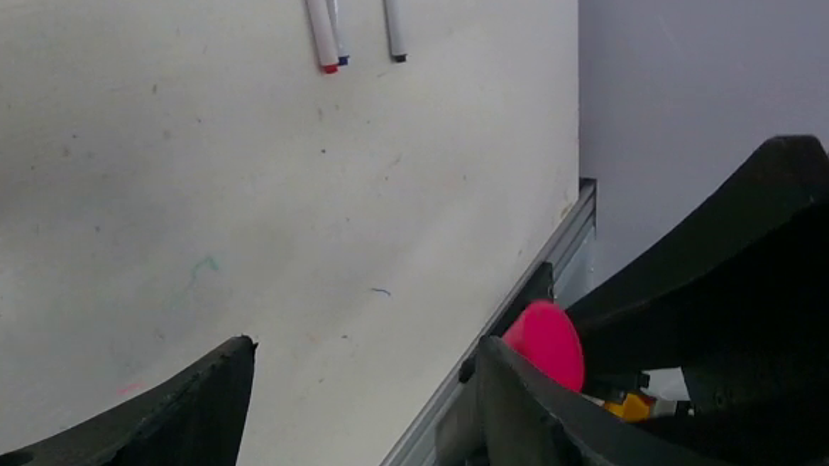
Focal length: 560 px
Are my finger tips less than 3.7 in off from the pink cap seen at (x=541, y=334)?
yep
